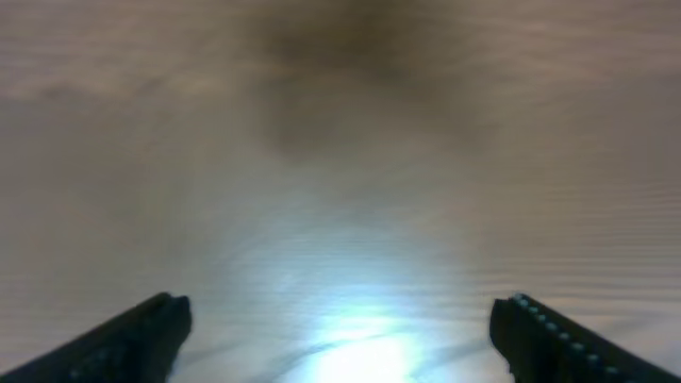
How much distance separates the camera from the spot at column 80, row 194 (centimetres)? Approximately 23.8 centimetres
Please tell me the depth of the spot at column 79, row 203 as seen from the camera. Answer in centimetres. Approximately 23.8 centimetres
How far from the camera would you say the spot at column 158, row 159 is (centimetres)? Approximately 23.8 centimetres
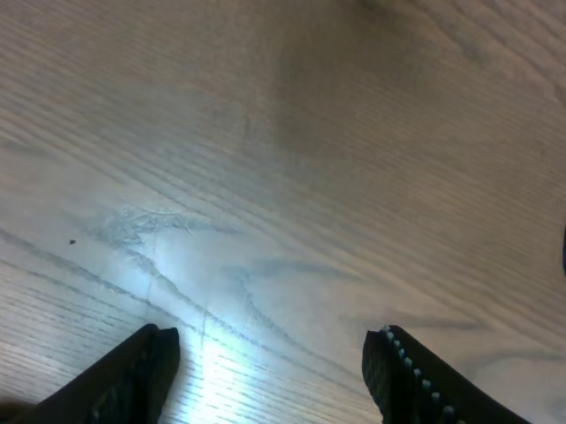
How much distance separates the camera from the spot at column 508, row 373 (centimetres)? Approximately 32.8 centimetres
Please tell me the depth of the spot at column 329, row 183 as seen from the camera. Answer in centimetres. Approximately 28.5 centimetres
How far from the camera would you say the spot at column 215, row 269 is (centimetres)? Approximately 28.6 centimetres
